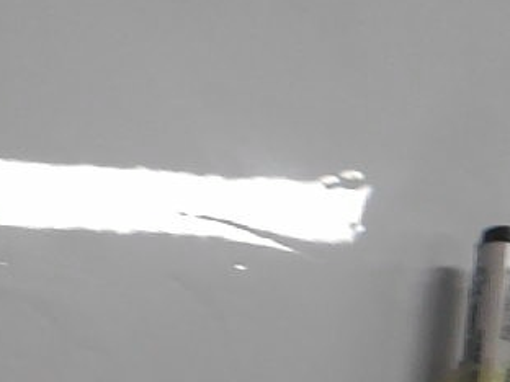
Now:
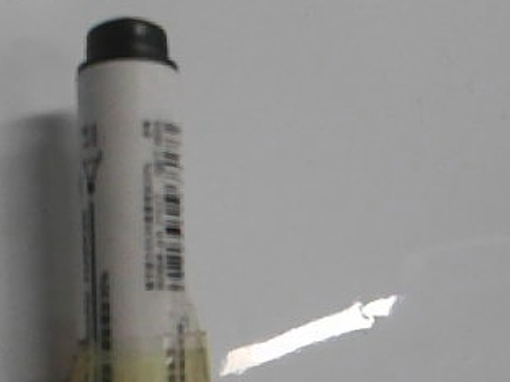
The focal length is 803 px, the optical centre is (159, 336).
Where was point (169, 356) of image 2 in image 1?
[507, 371]
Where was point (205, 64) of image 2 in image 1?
out of view
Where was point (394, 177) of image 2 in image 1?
out of view
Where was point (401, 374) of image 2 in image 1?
out of view
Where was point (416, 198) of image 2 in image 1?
out of view
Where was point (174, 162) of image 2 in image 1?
out of view
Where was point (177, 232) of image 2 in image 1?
out of view
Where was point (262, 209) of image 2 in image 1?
out of view
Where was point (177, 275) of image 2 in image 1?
out of view
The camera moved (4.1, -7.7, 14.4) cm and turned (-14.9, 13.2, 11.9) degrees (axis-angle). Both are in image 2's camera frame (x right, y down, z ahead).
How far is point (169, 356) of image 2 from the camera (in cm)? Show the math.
Match in image 1: (507, 371)
Lens distortion: small
With the camera's turn undone = (507, 371) rotated by (14.9, -13.2, -11.9) degrees = (290, 113)
Disparity in y = 113 - 356 = -243 px
Pixels from centre = 113 - 336 = -223 px
Depth = (focal length · move down - pixels from centre · move ahead) / disparity = (803 · (-7.7) - (-223) · 14.4) / (-243) = (-6183.1 - (-3211.2)) / (-243) = -2971.9 / (-243) = 12.2 cm
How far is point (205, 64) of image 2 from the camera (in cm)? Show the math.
Match in image 1: out of view, so can't triangulate
Depth by eye ≈ 14.9 cm
